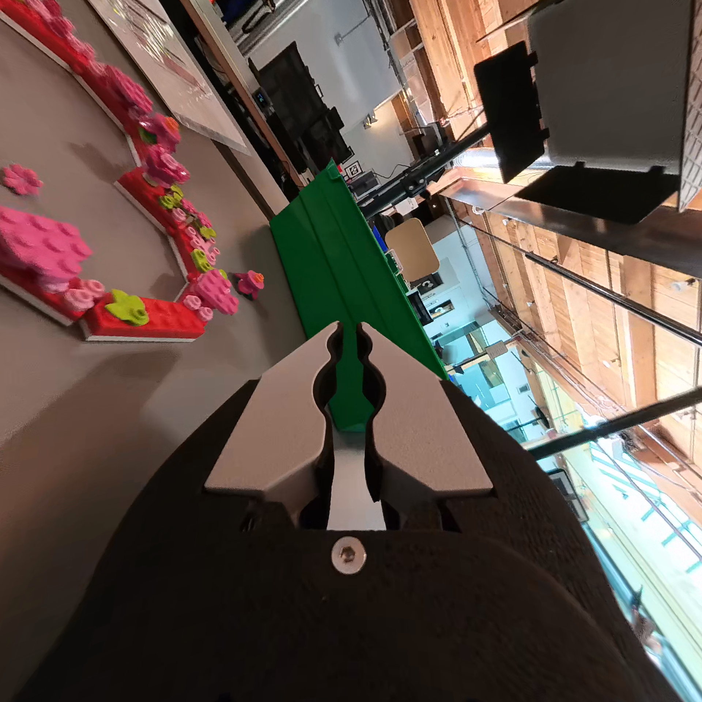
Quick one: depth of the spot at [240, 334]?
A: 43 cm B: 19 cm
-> B
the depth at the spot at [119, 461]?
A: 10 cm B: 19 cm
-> A
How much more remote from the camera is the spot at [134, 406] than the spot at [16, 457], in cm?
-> 3 cm
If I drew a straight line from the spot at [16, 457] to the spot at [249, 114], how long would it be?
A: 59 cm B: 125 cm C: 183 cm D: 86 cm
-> C
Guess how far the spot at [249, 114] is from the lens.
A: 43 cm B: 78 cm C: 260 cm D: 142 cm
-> D
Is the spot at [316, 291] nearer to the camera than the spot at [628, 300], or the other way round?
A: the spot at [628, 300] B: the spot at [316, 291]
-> B
